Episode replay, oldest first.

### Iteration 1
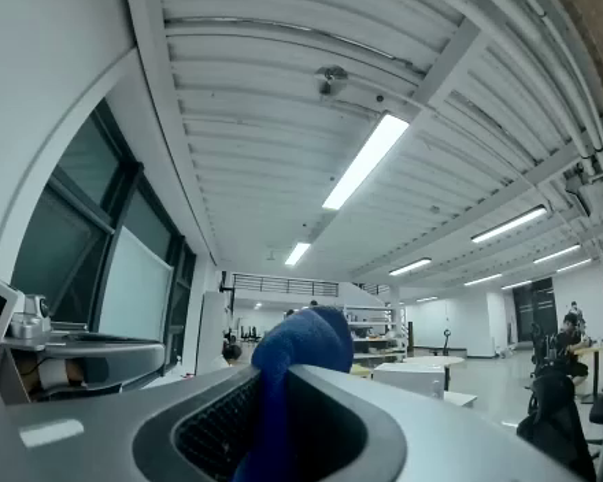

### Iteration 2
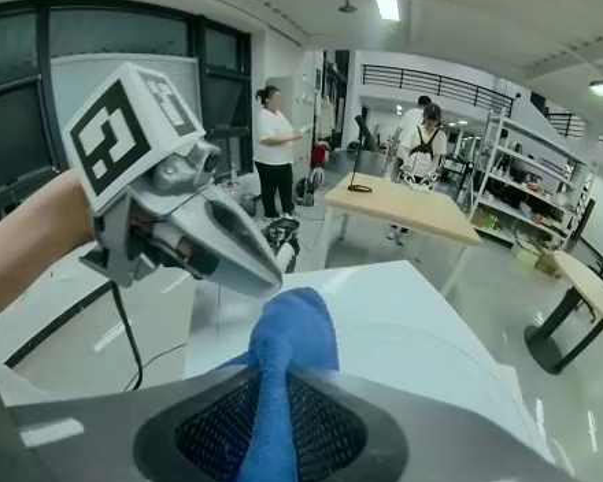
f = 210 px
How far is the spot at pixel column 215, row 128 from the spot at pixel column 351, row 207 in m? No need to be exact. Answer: 2.4 meters
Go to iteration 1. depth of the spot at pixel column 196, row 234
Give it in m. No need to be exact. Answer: 3.0 meters
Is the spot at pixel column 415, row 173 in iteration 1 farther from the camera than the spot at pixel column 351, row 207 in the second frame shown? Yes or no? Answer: Yes
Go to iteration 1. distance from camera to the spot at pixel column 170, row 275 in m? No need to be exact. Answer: 2.6 meters
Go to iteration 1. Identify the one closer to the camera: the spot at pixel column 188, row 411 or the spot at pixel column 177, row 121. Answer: The spot at pixel column 188, row 411
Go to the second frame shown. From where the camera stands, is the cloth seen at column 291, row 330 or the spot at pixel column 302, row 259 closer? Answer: The cloth seen at column 291, row 330
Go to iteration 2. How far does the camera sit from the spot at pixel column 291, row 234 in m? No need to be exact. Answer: 2.1 meters
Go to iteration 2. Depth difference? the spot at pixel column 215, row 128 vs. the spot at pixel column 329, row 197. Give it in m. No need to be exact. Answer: 1.2 meters
